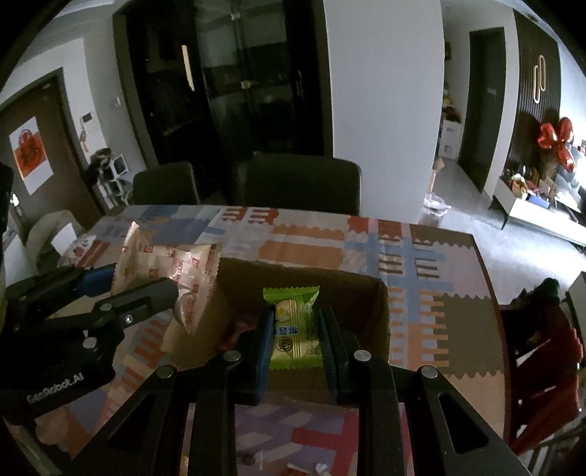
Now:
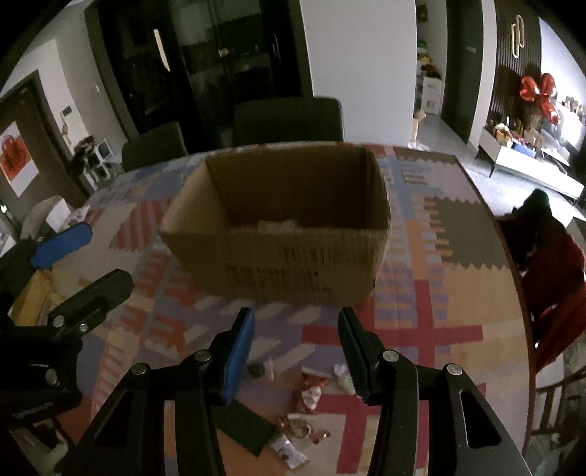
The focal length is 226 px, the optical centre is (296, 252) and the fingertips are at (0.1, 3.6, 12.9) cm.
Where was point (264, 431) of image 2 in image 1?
out of view
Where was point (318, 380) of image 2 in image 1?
[300, 474]
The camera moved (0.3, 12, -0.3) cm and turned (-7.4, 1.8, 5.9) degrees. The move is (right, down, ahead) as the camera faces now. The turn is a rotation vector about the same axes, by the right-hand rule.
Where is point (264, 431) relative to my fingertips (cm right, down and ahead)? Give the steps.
In image 1: out of view, so can't triangulate
Depth ~ 19.9 cm
Right of the camera ~ -3.8 cm
Down from the camera ~ 20.9 cm
From the fingertips = (right, down, depth) - fingertips = (-3.8, 20.9, 19.9) - (0.1, 3.6, 12.9) = (-3.9, 17.3, 7.0) cm
Would closing now pinch that exact spot? no
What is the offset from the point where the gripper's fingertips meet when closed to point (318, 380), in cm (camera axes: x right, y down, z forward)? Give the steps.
In image 1: (300, 474)
Lens distortion: too large to triangulate
Depth ~ 22.8 cm
Right of the camera ~ 2.5 cm
Down from the camera ~ 14.7 cm
From the fingertips = (right, down, depth) - fingertips = (2.5, 14.7, 22.8) - (0.1, 3.6, 12.9) = (2.4, 11.1, 9.9) cm
Would closing now pinch that exact spot? no
